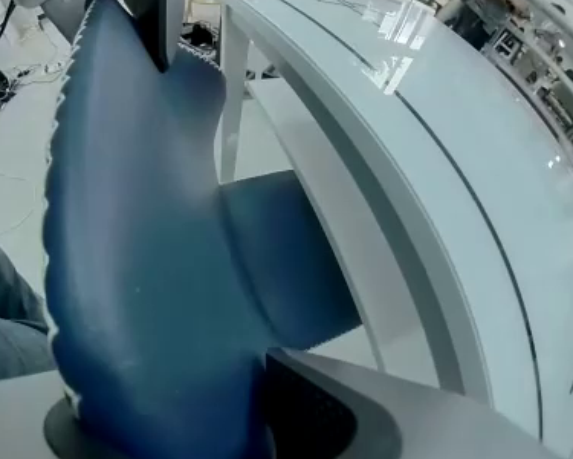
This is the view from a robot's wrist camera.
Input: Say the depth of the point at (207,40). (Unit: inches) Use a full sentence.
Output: The z-distance from the camera to the point at (207,40) is 55.4 in.
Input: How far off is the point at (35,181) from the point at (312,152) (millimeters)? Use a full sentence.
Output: Taking depth into account, the point at (312,152) and the point at (35,181) are 1375 mm apart.
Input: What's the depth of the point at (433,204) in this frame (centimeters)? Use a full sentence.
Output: The distance from the camera to the point at (433,204) is 11.4 cm.
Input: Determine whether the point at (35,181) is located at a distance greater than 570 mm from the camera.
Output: yes
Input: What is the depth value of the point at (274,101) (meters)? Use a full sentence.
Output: From the lens, the point at (274,101) is about 0.433 m away.
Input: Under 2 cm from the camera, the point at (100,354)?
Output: no
